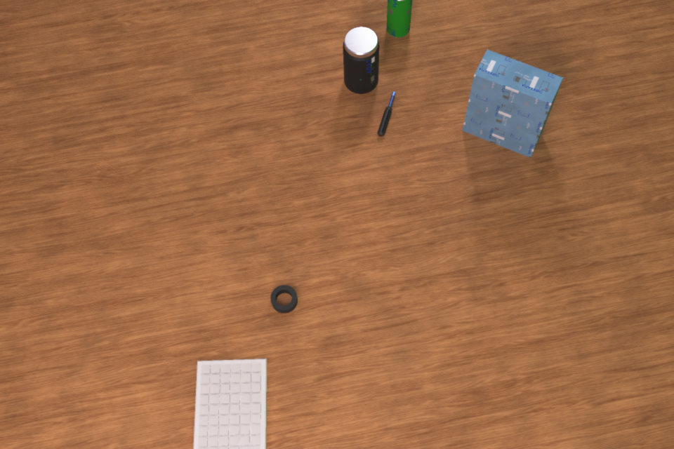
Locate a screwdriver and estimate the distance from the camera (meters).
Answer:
[386, 117], 1.738 meters

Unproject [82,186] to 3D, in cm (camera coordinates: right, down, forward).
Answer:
(-53.1, -8.0, 170.7)

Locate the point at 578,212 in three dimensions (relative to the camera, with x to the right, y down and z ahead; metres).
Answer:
(0.488, -0.025, 1.650)

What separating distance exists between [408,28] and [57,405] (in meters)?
1.073

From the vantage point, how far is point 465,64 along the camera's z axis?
1.807m

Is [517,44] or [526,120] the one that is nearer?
[526,120]

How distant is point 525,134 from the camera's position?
164.0cm

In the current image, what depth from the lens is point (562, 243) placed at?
5.324ft

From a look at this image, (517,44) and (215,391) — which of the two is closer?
(215,391)

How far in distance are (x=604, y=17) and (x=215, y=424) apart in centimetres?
122.6

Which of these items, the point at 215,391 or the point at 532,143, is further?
the point at 532,143

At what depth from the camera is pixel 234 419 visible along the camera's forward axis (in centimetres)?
148.0

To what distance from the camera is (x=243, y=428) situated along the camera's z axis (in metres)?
1.473

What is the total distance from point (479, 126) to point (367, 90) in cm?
25.5

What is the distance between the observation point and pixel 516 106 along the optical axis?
1.576 m

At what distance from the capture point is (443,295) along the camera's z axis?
5.200 feet

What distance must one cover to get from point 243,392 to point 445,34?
911 millimetres

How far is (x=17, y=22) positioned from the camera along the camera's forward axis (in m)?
1.891
